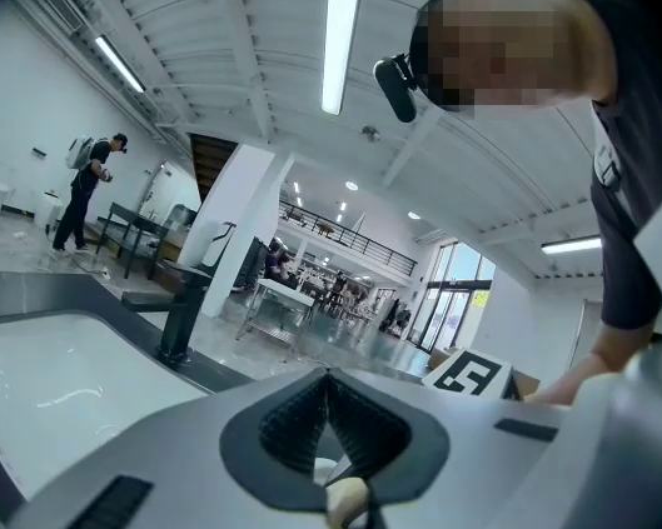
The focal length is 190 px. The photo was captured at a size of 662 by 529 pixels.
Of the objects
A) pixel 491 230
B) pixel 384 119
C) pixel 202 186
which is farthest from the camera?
pixel 202 186

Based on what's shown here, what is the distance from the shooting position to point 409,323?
450.4cm

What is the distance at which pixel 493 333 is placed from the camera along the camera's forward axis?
354.6cm

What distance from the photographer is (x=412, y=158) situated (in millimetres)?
2175

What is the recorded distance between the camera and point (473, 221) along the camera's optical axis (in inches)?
106.92

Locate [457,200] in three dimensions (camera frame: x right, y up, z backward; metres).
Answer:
(1.877, 0.968, -2.492)

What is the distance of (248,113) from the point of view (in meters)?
2.316

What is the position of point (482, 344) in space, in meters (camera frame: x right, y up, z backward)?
(3.742, -1.893, -3.722)

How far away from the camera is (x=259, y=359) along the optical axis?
1845 millimetres

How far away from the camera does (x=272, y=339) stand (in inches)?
99.29

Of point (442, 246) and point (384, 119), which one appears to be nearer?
point (384, 119)

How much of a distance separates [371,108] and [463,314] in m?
5.128

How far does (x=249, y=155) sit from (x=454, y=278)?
18.155ft

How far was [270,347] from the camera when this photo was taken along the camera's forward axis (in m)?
2.283

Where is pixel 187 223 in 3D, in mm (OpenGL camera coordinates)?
(-2936, 897, -3270)

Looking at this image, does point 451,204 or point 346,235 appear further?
point 346,235

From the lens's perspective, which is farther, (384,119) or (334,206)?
(334,206)

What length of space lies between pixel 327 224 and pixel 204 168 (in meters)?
3.108

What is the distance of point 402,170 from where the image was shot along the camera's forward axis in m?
2.481

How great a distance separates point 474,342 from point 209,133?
24.173 ft

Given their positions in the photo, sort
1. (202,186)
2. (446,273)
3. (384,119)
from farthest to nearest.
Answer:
(446,273) → (202,186) → (384,119)

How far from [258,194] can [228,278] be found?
4.156 ft

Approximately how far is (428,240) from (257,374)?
4.652 meters
